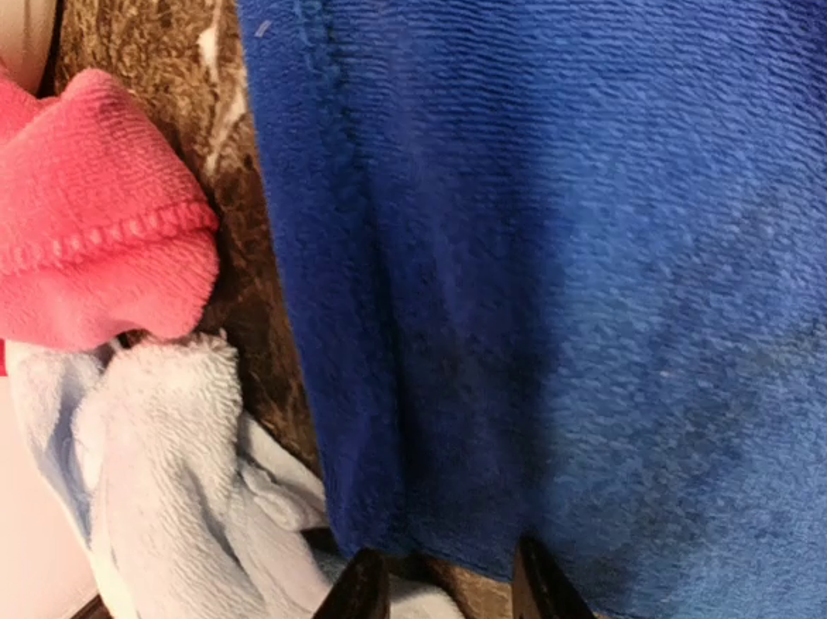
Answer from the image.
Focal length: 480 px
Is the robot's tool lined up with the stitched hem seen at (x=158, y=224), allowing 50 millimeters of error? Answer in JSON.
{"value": false}

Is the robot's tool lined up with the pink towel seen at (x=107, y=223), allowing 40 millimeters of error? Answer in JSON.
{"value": false}

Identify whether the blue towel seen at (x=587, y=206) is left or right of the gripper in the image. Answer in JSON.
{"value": "right"}

